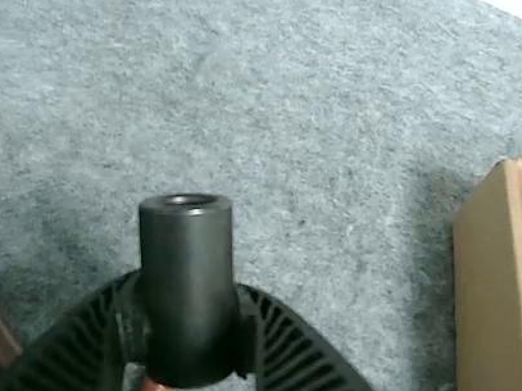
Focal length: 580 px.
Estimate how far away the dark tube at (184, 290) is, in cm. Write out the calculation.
Physical size ≈ 1.9 cm
Edges: (139, 293), (233, 287)
Apparent size = √((233 − 139)² + (293 − 287)²) = 94 px
Depth = focal length × physical size / apparent size = 580 × 1.9 / 94 = 11.7 cm
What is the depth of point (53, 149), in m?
0.218
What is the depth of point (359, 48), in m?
0.315
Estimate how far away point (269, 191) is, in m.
0.233
